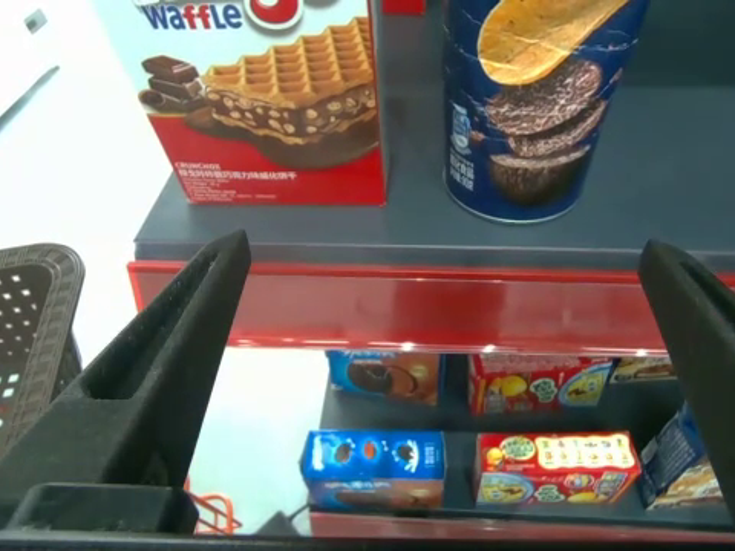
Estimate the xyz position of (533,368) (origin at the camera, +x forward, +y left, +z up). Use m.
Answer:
(0.521, -0.179, -0.099)

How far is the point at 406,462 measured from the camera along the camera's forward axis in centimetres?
47.0

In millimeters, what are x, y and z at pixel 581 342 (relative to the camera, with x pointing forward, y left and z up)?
(218, -97, -30)

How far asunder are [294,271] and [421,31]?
222 mm

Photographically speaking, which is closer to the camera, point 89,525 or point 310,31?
point 89,525

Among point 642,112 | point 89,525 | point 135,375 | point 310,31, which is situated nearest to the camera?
point 89,525

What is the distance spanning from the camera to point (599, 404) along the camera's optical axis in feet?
1.843

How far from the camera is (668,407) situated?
0.552 m

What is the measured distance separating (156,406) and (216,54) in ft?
0.485

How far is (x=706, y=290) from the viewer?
10.1 cm

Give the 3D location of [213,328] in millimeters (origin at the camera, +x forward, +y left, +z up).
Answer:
(110, 33, -11)

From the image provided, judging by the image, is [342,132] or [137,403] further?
[342,132]

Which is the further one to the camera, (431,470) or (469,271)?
(431,470)

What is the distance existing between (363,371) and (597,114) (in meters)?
0.439

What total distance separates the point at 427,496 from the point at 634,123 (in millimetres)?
385

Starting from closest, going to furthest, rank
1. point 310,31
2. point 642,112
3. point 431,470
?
point 310,31 < point 642,112 < point 431,470

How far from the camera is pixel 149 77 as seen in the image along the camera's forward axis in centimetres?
19.8

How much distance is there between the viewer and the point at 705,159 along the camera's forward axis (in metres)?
0.237

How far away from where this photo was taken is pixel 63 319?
284 mm

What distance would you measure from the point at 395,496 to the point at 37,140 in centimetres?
152.6

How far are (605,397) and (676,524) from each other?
0.145 m

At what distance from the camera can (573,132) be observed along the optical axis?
0.191 meters

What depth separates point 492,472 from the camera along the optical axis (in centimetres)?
46.1
